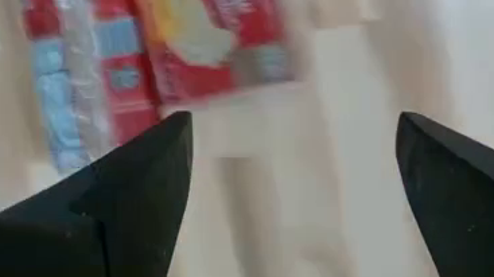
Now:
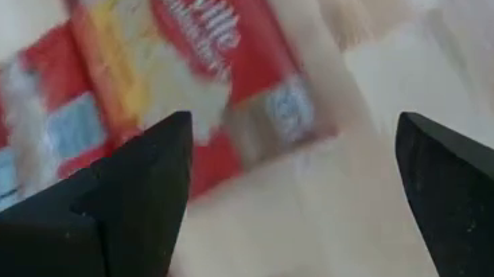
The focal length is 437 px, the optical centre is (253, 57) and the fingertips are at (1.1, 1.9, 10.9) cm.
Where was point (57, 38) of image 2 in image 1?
out of view
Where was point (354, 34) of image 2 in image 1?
[324, 21]
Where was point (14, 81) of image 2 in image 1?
out of view
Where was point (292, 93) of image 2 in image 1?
[276, 50]
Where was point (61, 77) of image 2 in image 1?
out of view
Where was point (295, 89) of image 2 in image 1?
[279, 48]
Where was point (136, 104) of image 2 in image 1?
[169, 32]
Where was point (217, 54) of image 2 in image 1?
[233, 14]
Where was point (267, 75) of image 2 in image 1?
[263, 36]
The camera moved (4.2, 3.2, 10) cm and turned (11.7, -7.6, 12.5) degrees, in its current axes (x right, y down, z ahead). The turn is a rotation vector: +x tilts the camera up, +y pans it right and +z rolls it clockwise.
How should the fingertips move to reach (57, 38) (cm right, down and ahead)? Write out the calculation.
In image 1: out of view, so can't triangulate
Estimated depth ≈ 23.4 cm
Right of the camera = (x − centre x) × depth / focal length = (57 − 253) × 23.4 / 437 = -10.5 cm
Down from the camera = (y − centre y) × depth / focal length = (38 − 57) × 23.4 / 437 = -1.0 cm
From the fingertips = (right, down, depth) − fingertips = (-10.5, -1.0, 23.4) − (1.1, 1.9, 10.9) = (-11.6, -2.9, 12.5) cm
Would the fingertips close on that exact spot? no
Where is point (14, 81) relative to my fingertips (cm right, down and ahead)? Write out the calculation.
In image 1: out of view, so can't triangulate
Estimated depth ≈ 24.7 cm
Right of the camera = (x − centre x) × depth / focal length = (14 − 253) × 24.7 / 437 = -13.5 cm
Down from the camera = (y − centre y) × depth / focal length = (81 − 57) × 24.7 / 437 = 1.4 cm
From the fingertips = (right, down, depth) − fingertips = (-13.5, 1.4, 24.7) − (1.1, 1.9, 10.9) = (-14.6, -0.5, 13.8) cm
Would the fingertips close on that exact spot? no
